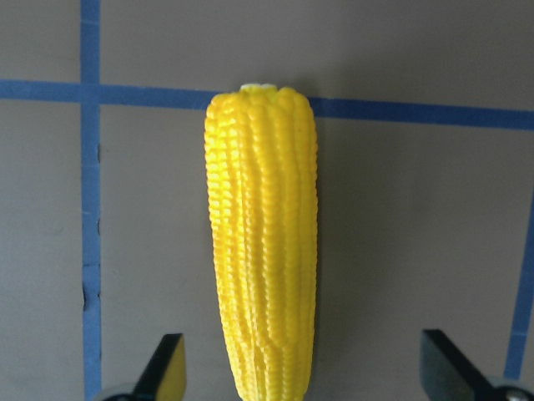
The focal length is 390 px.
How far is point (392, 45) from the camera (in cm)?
19.2
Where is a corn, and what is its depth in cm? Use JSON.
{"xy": [260, 137], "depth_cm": 16.0}
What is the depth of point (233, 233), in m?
0.17
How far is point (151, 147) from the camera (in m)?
0.20
